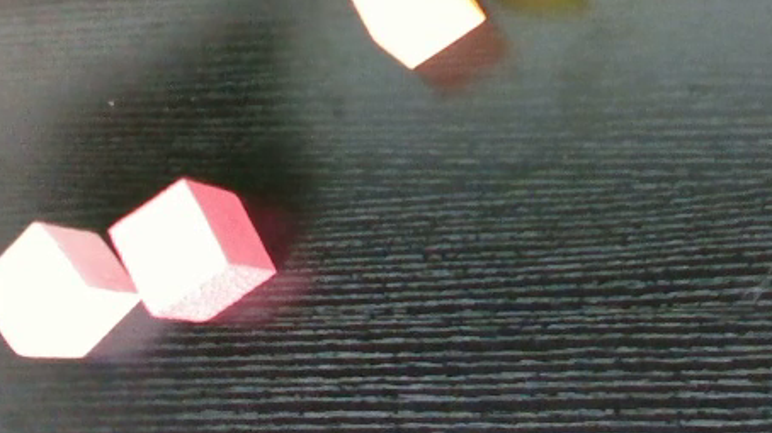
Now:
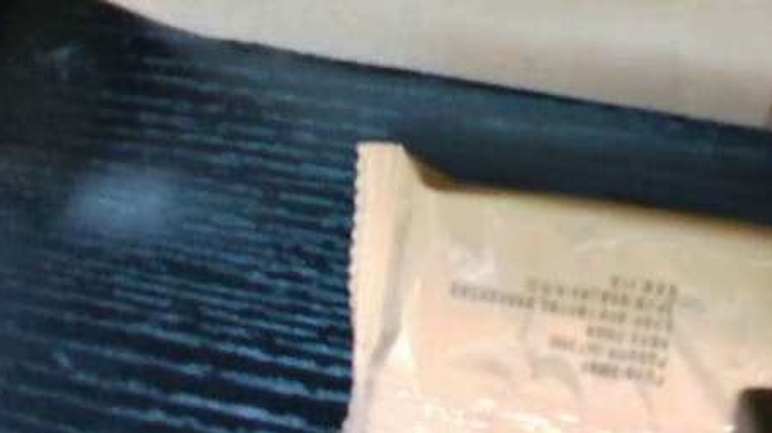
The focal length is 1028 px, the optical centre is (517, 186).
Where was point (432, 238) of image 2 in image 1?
out of view
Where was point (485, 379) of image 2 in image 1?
out of view
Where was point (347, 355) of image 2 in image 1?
out of view
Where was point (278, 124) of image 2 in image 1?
out of view
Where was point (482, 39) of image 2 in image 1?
out of view
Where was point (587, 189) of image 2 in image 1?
out of view
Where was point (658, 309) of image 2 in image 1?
out of view
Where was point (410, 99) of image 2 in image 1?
out of view
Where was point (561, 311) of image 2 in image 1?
out of view
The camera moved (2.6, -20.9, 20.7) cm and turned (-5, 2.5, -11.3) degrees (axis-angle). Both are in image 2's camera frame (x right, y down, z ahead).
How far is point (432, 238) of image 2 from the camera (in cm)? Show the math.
In image 1: out of view, so can't triangulate
Depth ≈ 17.1 cm
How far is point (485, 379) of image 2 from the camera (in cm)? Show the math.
In image 1: out of view, so can't triangulate
Depth ≈ 16.1 cm
